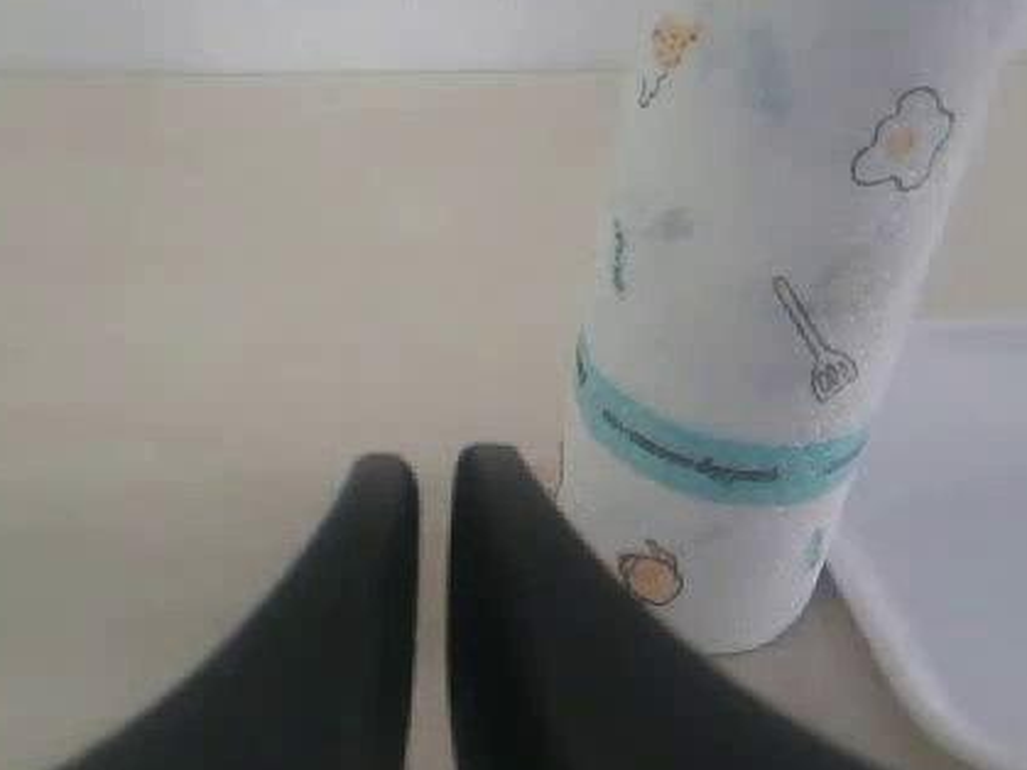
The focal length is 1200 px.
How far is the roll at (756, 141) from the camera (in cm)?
26.7
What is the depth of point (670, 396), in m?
0.299
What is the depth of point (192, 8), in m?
0.652
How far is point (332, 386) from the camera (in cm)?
44.2
